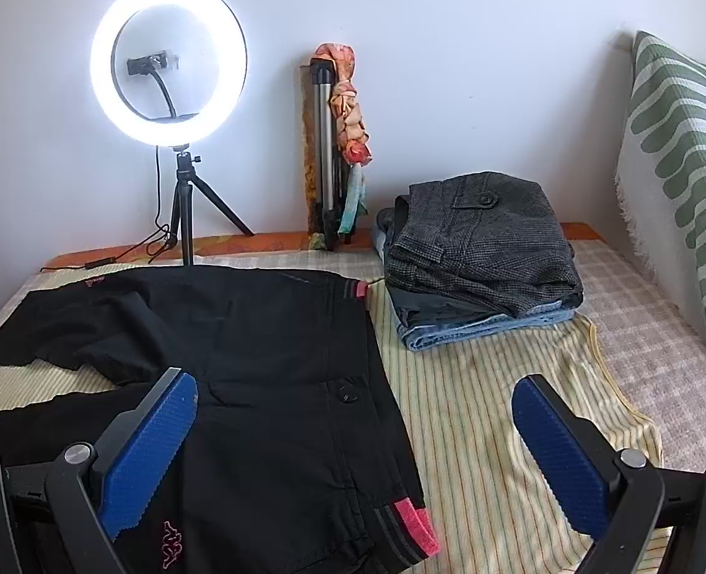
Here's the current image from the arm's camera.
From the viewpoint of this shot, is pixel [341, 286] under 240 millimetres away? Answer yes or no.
No.
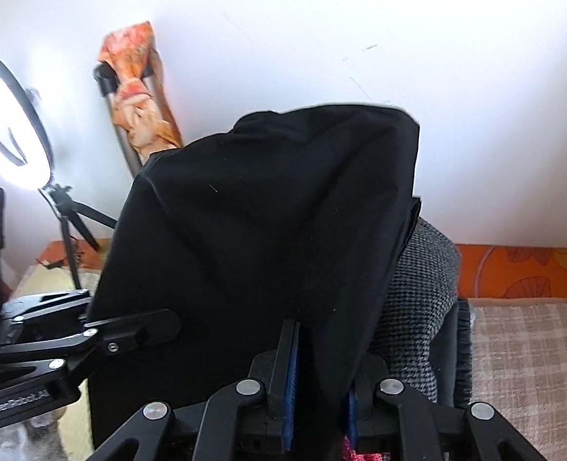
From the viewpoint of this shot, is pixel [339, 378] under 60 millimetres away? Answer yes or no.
No.
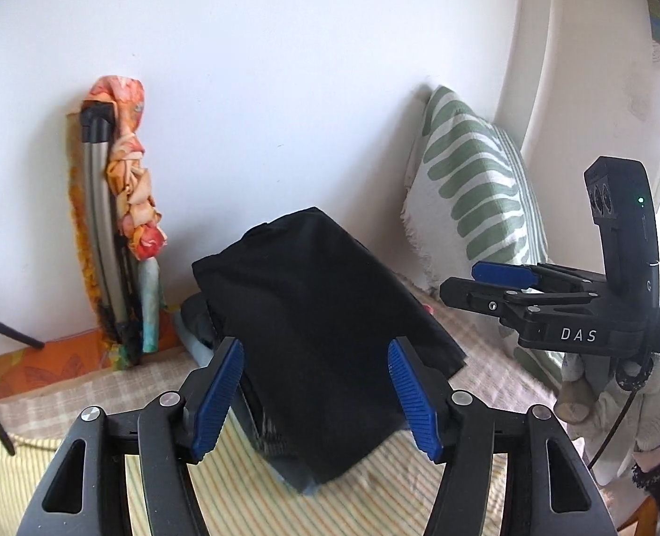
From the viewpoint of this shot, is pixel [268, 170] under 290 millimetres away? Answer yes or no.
No.
